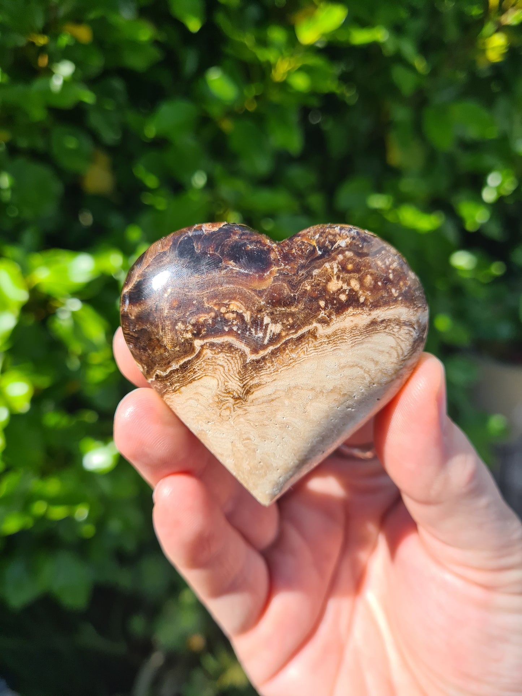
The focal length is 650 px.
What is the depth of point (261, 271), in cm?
16.0
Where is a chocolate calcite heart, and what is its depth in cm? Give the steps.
Pixel: (274, 340)
Endpoints: (123, 333), (422, 346)
Apparent size = √((422 − 123)² + (346 − 333)²) = 299 px
Actual size ≈ 7.4 cm
Depth = focal length × actual size / apparent size = 650 × 7.4 / 299 = 16.1 cm
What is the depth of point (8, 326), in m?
0.170
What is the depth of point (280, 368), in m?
0.162
